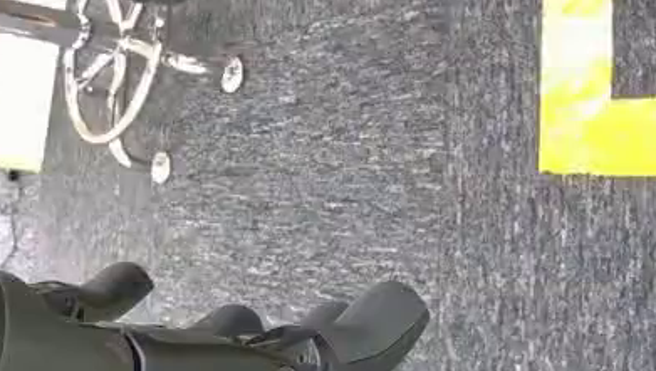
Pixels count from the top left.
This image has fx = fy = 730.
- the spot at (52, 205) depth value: 1335 mm
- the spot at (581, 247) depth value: 639 mm
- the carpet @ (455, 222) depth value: 726 mm
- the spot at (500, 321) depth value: 685 mm
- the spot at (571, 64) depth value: 653 mm
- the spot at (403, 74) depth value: 784 mm
